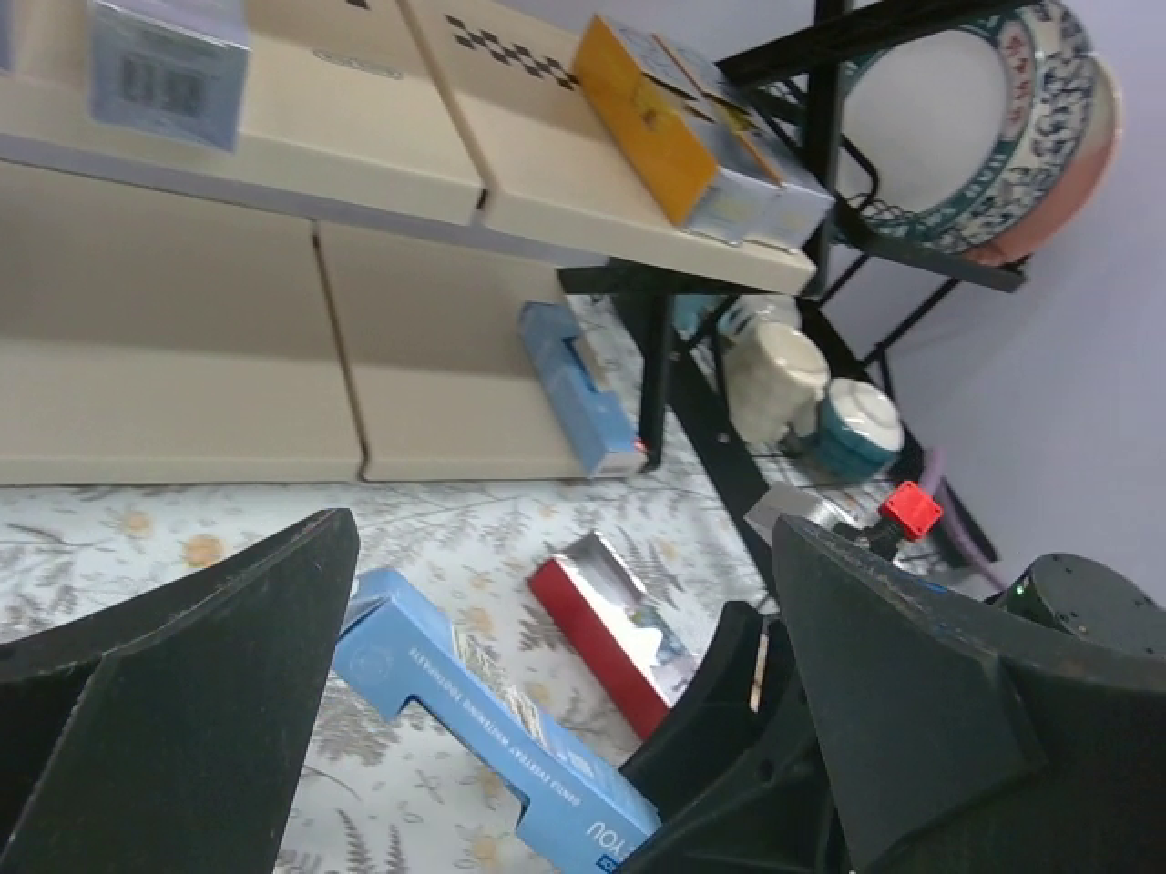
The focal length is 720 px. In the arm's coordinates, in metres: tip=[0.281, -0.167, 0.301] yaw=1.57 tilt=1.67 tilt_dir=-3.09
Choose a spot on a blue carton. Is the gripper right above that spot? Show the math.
Blue carton: at (609, 450)
Spot straight below the gripper: (286, 859)
Offset right in the picture ~ 0.142 m
Offset up in the picture ~ 0.275 m
Picture right, in the arm's axes = (cos(yaw), sin(yaw)) = (cos(1.57), sin(1.57)) = (0.001, 1.000)
Picture up, in the arm's axes = (-sin(yaw), cos(yaw)) = (-1.000, 0.001)
Move = offset right * picture right + offset up * picture up = 0.142 * (0.001, 1.000) + 0.275 * (-1.000, 0.001) = (-0.275, 0.142) m
Target = tip + move = (0.281, -0.167) + (-0.275, 0.142) = (0.006, -0.025) m
Length of the move = sqrt((-0.275)**2 + 0.142**2) = 0.309 m
Lined up (within 0.02 m)? 0.309 >= 0.02, so no
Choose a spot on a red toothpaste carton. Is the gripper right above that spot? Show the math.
Red toothpaste carton: at (593, 596)
Spot straight below the gripper: (286, 859)
Offset right in the picture ~ 0.141 m
Offset up in the picture ~ 0.166 m
Picture right, in the arm's axes = (cos(yaw), sin(yaw)) = (cos(1.57), sin(1.57)) = (0.001, 1.000)
Picture up, in the arm's axes = (-sin(yaw), cos(yaw)) = (-1.000, 0.001)
Move = offset right * picture right + offset up * picture up = 0.141 * (0.001, 1.000) + 0.166 * (-1.000, 0.001) = (-0.166, 0.141) m
Target = tip + move = (0.281, -0.167) + (-0.166, 0.141) = (0.115, -0.026) m
Length of the move = sqrt((-0.166)**2 + 0.141**2) = 0.218 m
Lined up (within 0.02 m)? 0.218 >= 0.02, so no
